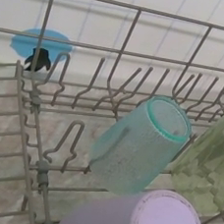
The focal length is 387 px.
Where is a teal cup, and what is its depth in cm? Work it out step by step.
Location: (139, 145)
Edges: (100, 184), (178, 105)
Size in the image = sqrt((178 - 100)^2 + (184 - 105)^2) = 111 px
Actual size: about 11.8 cm
Distance from the camera = focal length * actual size / size in the image = 387 * 11.8 / 111 = 41.1 cm
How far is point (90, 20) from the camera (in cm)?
57.1
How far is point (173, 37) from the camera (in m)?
0.640
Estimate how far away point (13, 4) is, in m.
0.517
